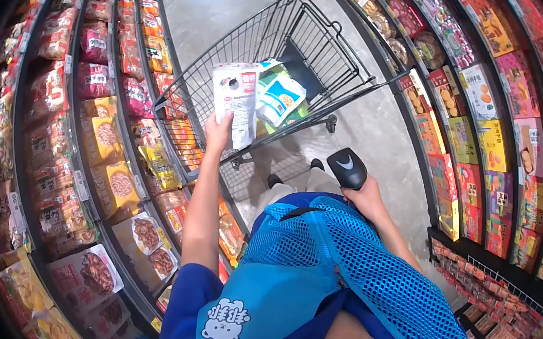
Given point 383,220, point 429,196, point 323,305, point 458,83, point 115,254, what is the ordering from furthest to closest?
point 429,196 > point 458,83 > point 115,254 > point 383,220 > point 323,305

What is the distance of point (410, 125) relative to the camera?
4.028 feet

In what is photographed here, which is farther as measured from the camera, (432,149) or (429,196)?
(429,196)

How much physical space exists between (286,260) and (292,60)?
0.788 m

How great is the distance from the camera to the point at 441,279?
42.56 inches

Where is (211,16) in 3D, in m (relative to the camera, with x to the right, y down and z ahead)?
(-0.491, -1.197, 1.222)

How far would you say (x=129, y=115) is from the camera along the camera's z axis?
72.9cm

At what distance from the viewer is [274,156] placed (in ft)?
4.546

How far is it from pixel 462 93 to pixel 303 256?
3.693 feet

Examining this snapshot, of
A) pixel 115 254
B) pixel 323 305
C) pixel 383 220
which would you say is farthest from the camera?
pixel 115 254

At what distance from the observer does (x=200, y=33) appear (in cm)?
126.0

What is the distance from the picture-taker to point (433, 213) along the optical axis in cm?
123.7

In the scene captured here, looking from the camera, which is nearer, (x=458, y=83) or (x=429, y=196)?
(x=458, y=83)

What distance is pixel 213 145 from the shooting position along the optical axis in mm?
490

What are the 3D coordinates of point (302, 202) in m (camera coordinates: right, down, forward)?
(0.068, 0.075, 0.449)

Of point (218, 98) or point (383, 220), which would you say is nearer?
point (383, 220)

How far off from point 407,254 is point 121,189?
2.800 feet

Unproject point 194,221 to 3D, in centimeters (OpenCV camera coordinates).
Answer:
(-15.7, 10.5, 38.5)

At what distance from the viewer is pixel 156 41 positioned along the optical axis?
110.9 centimetres

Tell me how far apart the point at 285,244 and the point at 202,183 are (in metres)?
0.234

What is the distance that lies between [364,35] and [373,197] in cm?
142.4

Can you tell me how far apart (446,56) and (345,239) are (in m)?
1.094

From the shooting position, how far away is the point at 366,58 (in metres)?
1.288
